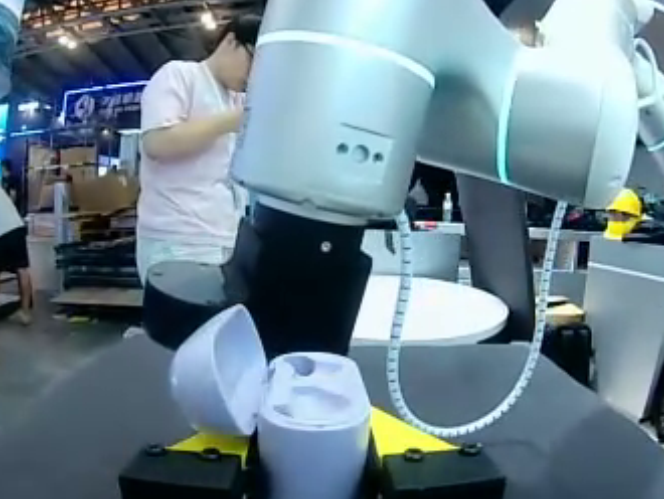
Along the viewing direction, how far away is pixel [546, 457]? about 32.5cm
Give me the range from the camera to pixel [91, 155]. about 494.2cm
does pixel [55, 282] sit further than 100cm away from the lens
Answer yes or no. yes
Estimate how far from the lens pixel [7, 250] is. about 224.6cm
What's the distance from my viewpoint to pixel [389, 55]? about 17.5cm
